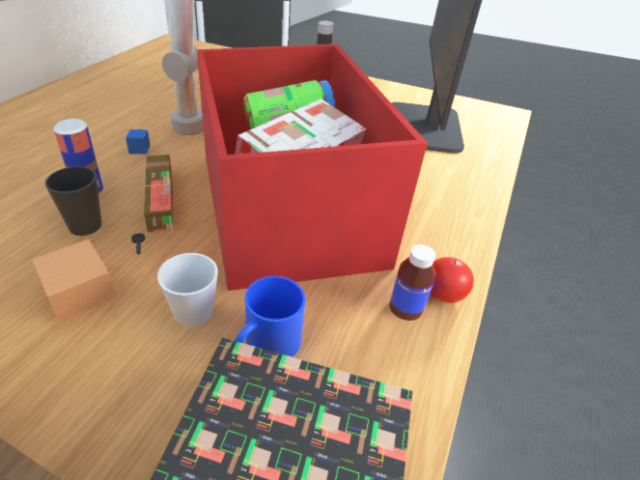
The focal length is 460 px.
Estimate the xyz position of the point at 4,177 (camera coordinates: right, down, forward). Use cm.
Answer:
(-60.4, -12.1, 83.2)

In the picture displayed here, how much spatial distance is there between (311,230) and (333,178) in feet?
0.28

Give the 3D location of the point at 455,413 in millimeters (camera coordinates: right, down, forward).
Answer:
(156, 202, 554)

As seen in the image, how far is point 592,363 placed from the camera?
1.70 metres

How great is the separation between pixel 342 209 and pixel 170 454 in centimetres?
36.1

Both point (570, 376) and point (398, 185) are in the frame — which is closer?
point (398, 185)

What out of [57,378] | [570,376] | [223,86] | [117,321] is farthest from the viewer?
[570,376]

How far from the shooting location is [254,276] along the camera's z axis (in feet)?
2.17

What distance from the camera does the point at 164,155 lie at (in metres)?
0.86

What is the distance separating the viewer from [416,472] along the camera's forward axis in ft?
1.63

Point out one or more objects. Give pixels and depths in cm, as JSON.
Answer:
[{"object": "mug", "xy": [274, 305], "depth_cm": 61.5}, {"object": "bottle", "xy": [413, 284], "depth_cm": 61.1}, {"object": "cup", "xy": [76, 203], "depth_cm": 67.7}, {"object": "can", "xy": [76, 146], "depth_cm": 73.5}]

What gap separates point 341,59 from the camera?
2.707 ft

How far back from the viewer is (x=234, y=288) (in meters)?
0.67

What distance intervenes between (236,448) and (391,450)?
0.14m

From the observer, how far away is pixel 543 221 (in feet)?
7.62

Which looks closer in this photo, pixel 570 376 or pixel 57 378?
pixel 57 378

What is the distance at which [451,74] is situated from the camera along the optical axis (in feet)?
2.69

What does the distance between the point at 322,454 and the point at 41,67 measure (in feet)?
3.96
